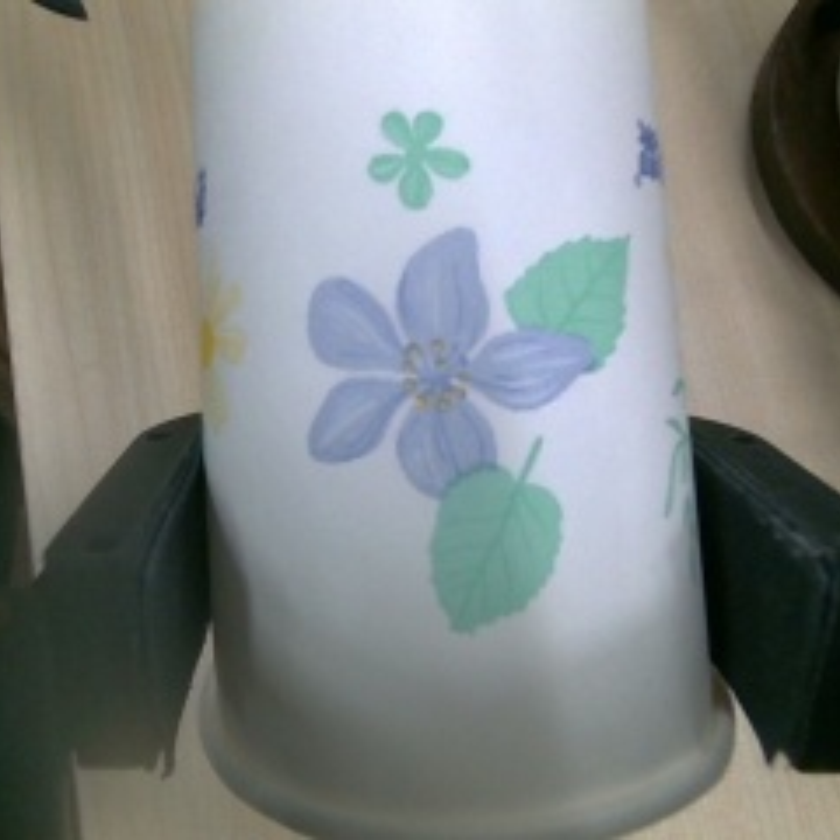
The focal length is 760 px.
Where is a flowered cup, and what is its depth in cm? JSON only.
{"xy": [463, 691], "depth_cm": 5.9}
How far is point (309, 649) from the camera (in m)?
0.062
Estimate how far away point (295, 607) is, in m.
0.063
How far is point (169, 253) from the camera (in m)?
0.183
